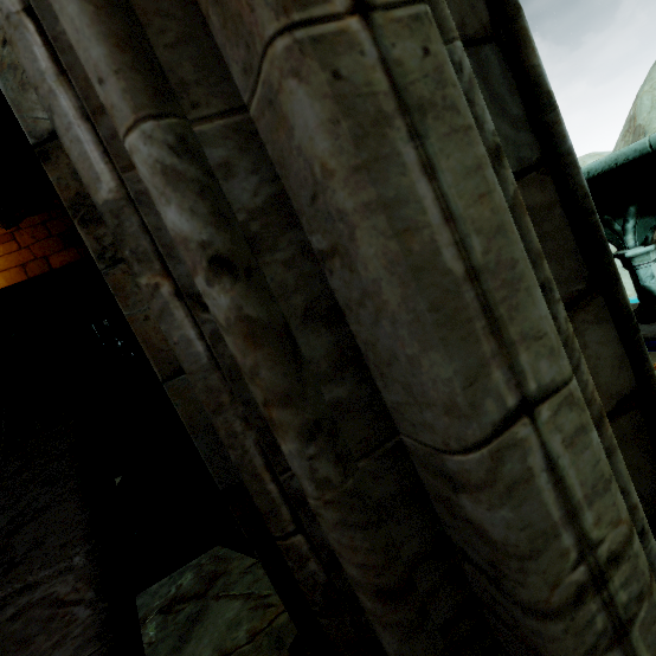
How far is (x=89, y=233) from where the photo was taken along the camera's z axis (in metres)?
0.97

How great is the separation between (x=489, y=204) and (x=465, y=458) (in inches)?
13.1

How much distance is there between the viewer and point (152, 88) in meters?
0.49

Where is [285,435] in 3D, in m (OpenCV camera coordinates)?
(-0.06, 0.15, 0.53)

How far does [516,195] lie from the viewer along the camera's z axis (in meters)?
0.67

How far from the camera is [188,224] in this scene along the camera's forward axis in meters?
0.49

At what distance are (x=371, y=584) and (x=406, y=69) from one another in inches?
27.5

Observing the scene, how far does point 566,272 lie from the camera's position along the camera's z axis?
49.9 inches

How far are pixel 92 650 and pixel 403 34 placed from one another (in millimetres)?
1514

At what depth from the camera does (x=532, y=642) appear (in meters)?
0.53

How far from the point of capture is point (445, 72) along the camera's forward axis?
0.48 meters

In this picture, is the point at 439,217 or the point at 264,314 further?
the point at 264,314

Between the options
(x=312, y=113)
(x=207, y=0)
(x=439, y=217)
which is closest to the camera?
(x=312, y=113)

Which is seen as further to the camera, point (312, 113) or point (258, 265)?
point (258, 265)

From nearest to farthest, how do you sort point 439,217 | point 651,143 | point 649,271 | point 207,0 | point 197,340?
point 439,217 → point 207,0 → point 197,340 → point 651,143 → point 649,271

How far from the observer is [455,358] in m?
0.47

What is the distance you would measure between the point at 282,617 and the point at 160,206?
214 cm

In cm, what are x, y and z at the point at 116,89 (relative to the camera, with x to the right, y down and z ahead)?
(-26, -29, 48)

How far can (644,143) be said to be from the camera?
238 centimetres

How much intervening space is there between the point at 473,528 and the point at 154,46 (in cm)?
79

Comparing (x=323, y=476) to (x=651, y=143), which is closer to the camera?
(x=323, y=476)

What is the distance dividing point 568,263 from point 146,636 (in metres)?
2.93

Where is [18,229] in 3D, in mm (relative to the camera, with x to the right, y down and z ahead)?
(-5347, -1704, 6703)
